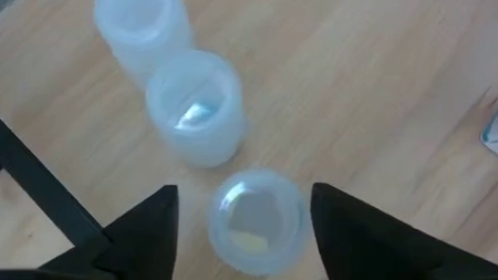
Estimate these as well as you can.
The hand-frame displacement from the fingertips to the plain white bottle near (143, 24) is 3 centimetres left, 5 centimetres up and 3 centimetres forward.
